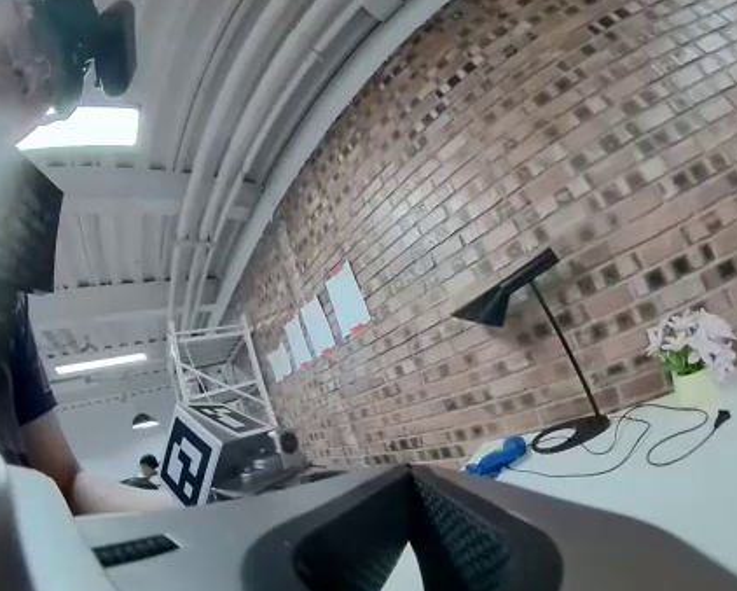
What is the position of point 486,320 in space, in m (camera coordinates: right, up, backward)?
(0.297, -0.061, -0.619)

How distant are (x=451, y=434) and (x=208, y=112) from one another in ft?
7.396

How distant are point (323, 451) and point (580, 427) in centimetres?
146.3

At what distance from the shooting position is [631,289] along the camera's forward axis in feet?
1.512

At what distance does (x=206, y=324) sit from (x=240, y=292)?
61.42 inches

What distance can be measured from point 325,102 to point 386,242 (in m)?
0.967

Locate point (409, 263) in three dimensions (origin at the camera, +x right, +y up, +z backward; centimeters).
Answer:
(15.0, 12.2, -97.0)

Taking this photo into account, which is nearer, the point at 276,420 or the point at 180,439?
the point at 180,439

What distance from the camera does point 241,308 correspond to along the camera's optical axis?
2.334 m

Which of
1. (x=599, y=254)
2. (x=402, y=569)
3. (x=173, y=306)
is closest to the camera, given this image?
(x=402, y=569)

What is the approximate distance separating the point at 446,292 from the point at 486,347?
22.6cm

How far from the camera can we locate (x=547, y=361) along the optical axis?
61.7 centimetres

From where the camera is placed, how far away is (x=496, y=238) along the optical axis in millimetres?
729

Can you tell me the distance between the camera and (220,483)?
135 millimetres

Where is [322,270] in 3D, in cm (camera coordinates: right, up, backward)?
(-24.0, 13.2, -137.3)

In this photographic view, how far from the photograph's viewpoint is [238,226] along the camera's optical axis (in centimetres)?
239.3

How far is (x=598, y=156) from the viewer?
0.503 meters

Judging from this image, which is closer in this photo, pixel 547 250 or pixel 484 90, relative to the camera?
pixel 547 250

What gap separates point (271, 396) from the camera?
2001 mm

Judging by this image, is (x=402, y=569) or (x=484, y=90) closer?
(x=402, y=569)

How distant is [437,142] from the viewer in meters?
0.867

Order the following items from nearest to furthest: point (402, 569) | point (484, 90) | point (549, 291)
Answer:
point (402, 569)
point (549, 291)
point (484, 90)

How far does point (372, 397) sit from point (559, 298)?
875 millimetres
